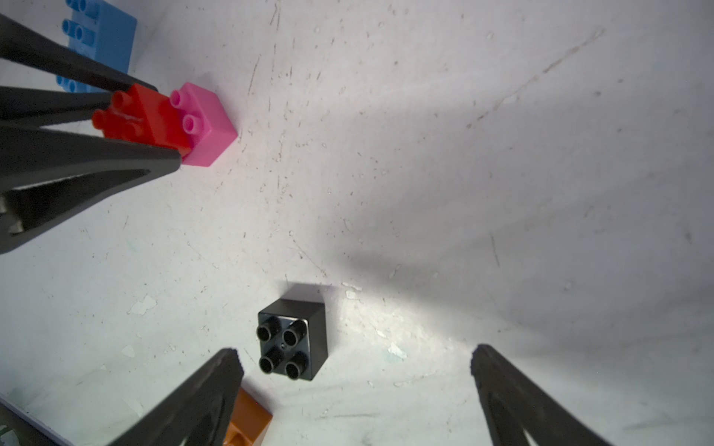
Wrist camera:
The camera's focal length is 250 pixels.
From the wrist cam's point of view, where is the blue brick at (105,35) relative to the gripper's aim, horizontally and vertically? No need to be exact.

163 mm left and 115 mm up, roughly.

Tell me if the tool tip is pointed at the black brick at (295,335) with no more than 20 mm of miss. (Y/N)

N.

Is the gripper going to be short of the blue brick at (105,35) even after moving 60 mm in the direction it points? (Y/N)

Y.

